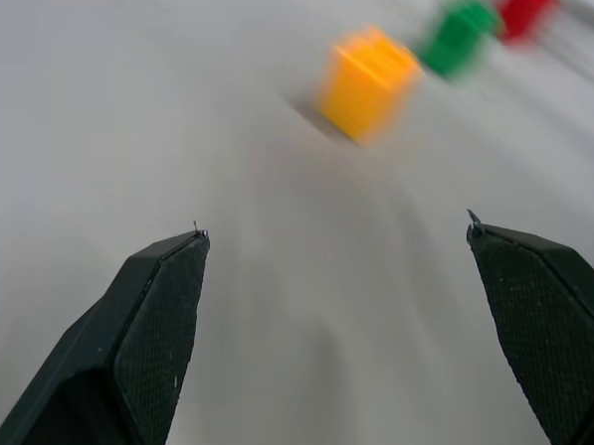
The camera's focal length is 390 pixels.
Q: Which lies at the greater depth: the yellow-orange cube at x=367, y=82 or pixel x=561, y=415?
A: yellow-orange cube at x=367, y=82
